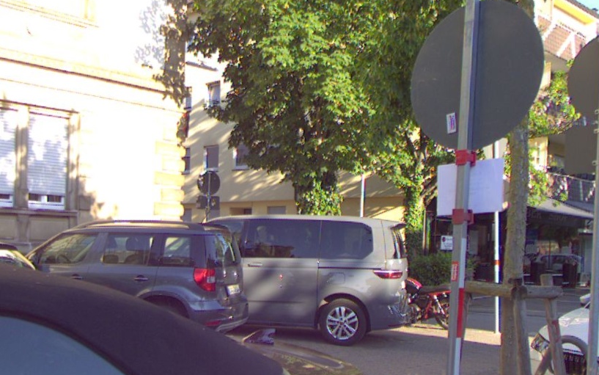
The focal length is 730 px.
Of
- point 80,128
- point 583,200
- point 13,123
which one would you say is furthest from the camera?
point 583,200

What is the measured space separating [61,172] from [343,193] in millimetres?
15117

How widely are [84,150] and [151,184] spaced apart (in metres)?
1.78

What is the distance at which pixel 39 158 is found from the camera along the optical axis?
13468 mm

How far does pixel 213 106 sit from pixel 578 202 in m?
16.5

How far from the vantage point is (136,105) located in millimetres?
15000

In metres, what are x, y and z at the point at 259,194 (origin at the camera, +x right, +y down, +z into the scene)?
(-1.71, 0.27, 30.28)

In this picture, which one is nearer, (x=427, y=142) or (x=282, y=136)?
(x=282, y=136)

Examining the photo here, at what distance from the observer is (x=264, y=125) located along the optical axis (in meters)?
16.1

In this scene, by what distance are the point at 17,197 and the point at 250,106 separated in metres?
5.75

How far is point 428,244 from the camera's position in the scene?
25.7 meters

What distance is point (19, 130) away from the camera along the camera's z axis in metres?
13.0

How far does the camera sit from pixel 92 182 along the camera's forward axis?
14.1 metres

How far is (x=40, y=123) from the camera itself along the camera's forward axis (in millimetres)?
13503

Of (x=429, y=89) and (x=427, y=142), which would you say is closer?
(x=429, y=89)

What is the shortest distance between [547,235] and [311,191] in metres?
22.9

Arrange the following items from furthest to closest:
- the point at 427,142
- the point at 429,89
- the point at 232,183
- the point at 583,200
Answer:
1. the point at 232,183
2. the point at 583,200
3. the point at 427,142
4. the point at 429,89

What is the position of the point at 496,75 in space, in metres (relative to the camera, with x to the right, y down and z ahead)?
(0.78, -0.43, 3.19)

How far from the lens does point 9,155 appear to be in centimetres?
1296

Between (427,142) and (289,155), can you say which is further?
(427,142)

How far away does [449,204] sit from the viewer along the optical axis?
3178 millimetres

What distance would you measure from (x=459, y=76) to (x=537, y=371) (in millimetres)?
3170

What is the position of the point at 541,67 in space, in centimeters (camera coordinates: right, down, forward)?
(91, -43, 308)
